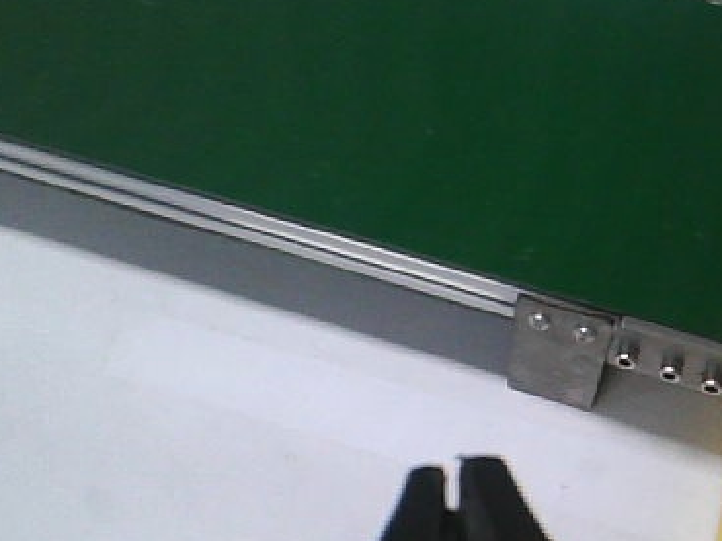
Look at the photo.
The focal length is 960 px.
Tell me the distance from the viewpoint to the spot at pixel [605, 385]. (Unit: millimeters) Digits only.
368

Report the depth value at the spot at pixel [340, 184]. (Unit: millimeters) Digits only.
340

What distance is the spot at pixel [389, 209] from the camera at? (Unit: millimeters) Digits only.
333

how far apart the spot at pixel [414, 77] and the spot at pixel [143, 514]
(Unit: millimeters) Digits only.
189

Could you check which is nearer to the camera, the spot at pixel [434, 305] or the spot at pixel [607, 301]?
spot at pixel [607, 301]

